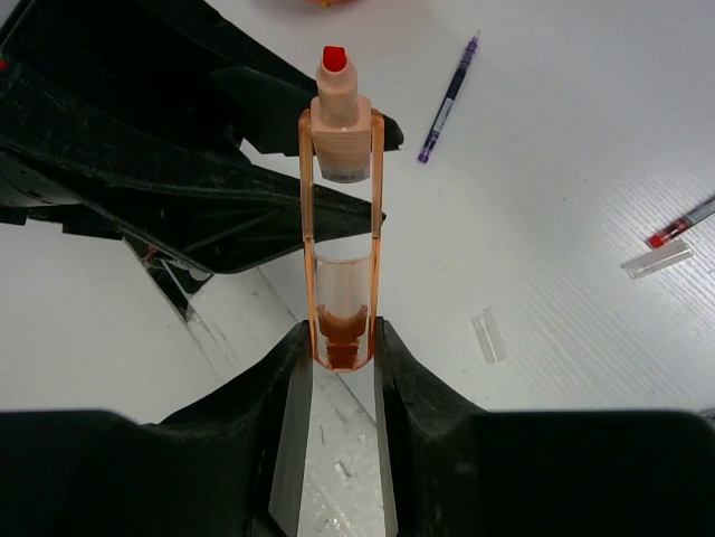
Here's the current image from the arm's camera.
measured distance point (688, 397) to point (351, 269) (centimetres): 31.9
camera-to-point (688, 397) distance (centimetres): 32.1
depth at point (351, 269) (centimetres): 14.1
